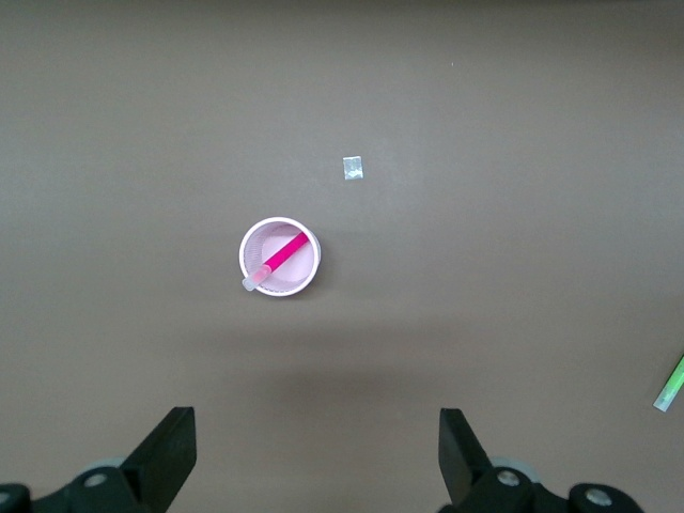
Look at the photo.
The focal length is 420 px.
**Relative to my gripper, is the pink marker on the left or the right?**
left

**Seen from my wrist camera, is the pink marker above or below my line, and how far? In centimetres, please.**
4.5 up

